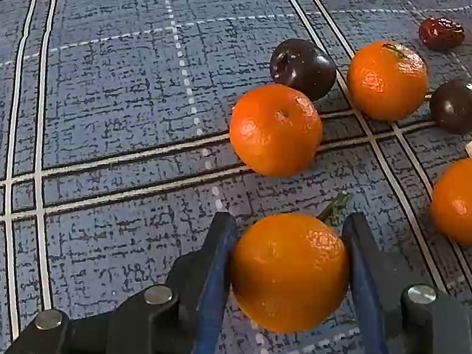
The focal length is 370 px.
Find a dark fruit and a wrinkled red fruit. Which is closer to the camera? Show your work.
Dark fruit: pixel (299, 66), depth: about 15.5 cm
Wrinkled red fruit: pixel (438, 33), depth: about 20.0 cm
Comparison: 15.5 < 20.0
Answer: dark fruit
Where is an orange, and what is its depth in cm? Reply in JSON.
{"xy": [290, 263], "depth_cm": 9.6}
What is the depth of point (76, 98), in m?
0.149
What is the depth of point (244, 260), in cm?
9.9
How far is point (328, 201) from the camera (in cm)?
14.3
